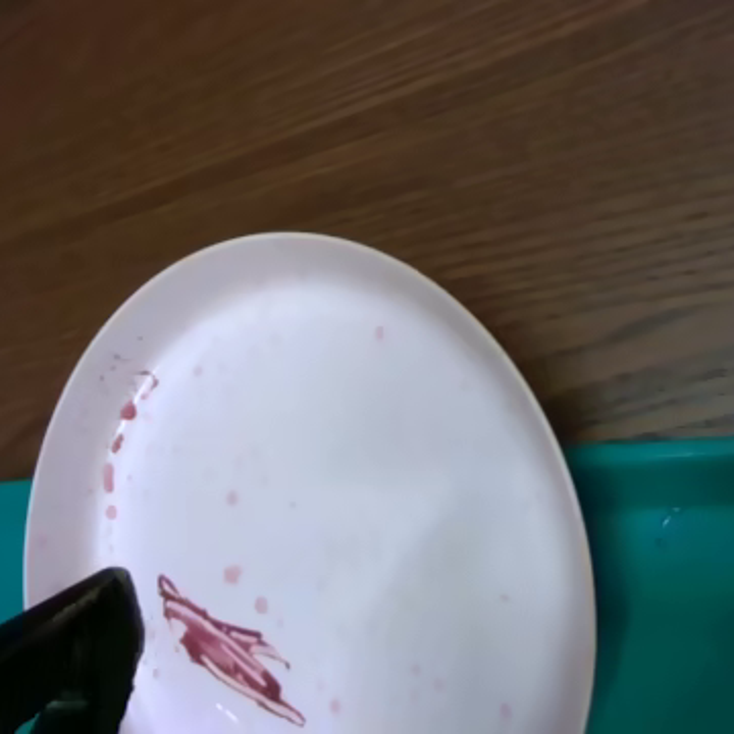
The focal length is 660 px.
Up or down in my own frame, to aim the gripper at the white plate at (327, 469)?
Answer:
Shift down.
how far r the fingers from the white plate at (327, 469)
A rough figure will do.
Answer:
That's about 11 centimetres.
